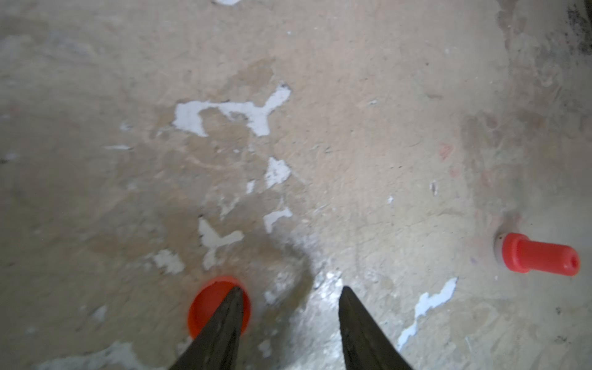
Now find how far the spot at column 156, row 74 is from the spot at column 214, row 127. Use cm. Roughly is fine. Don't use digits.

three centimetres

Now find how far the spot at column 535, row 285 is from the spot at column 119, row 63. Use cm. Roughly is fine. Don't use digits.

thirty-one centimetres

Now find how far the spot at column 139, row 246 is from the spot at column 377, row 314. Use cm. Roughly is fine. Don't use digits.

thirteen centimetres

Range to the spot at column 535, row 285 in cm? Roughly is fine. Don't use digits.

seventeen centimetres

